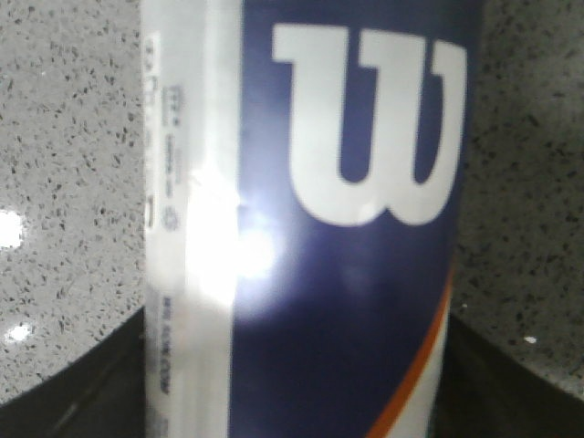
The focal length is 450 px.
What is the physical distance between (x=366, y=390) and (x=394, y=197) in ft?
0.12

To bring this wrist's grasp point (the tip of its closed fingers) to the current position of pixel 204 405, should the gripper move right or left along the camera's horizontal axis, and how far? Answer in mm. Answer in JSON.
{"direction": "left", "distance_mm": 19}

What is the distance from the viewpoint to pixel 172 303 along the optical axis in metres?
0.09

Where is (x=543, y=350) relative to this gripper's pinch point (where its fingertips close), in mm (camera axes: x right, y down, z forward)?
(75, 12, 23)

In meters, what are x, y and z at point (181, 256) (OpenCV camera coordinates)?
(-0.020, 0.009, 0.084)

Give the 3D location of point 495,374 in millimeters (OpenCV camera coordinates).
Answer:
(36, 29, 79)

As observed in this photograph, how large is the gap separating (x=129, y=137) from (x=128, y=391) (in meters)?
0.10

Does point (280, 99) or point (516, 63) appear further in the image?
point (516, 63)

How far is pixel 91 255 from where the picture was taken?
0.17m

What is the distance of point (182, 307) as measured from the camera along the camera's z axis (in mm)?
86

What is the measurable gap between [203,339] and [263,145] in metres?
0.04

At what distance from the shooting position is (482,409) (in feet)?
0.27

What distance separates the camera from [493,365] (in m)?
0.08

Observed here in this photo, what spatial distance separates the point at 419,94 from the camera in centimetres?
8.0

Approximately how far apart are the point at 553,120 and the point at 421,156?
7.1cm

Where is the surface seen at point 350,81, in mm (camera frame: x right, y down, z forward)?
(10, -21, 76)

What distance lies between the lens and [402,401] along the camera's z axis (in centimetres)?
9.2

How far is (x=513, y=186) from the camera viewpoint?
0.14 m

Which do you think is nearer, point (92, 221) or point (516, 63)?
point (516, 63)

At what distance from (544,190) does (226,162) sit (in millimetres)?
102

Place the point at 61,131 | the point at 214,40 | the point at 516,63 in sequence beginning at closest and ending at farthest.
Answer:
the point at 214,40, the point at 516,63, the point at 61,131

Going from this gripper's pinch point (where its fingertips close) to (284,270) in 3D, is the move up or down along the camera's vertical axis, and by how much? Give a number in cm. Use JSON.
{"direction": "up", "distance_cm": 2.1}

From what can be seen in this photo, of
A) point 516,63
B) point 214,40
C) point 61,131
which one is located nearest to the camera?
point 214,40

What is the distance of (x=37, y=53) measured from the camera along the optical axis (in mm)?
166

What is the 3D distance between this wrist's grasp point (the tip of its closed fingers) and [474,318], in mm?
61

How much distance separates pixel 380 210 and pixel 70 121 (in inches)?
5.23
